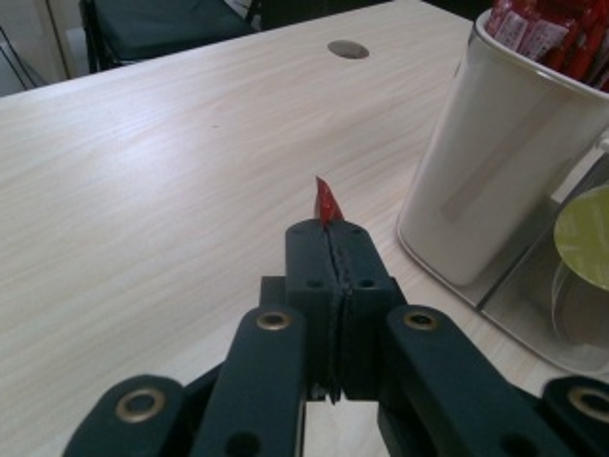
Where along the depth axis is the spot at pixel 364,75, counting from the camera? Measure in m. 0.448 m
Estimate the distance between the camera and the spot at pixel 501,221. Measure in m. 0.211 m
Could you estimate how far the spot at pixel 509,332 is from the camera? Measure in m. 0.238 m
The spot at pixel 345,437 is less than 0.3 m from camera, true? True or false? true
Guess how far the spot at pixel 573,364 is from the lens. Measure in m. 0.228 m
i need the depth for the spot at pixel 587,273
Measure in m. 0.189 m
